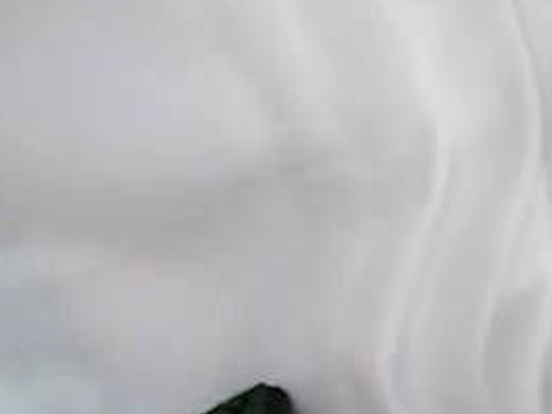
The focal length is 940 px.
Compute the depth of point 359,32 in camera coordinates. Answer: The distance between the lens and point 359,32 is 12.7 cm.
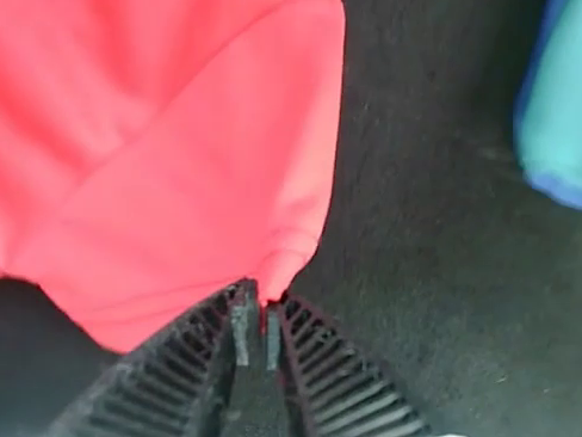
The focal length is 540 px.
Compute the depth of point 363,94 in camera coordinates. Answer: The distance between the lens and point 363,94 is 21.0 cm.
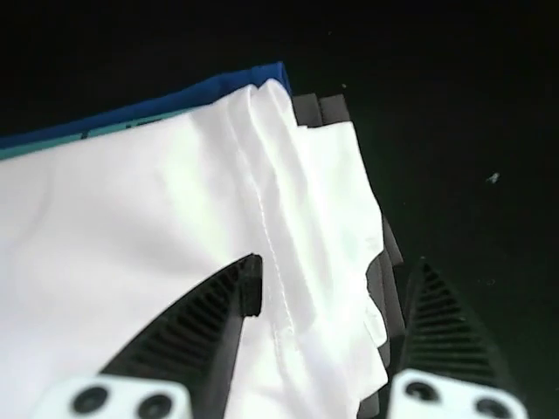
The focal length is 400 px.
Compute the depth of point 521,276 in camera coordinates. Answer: The distance between the lens and point 521,276 is 25.8 cm.
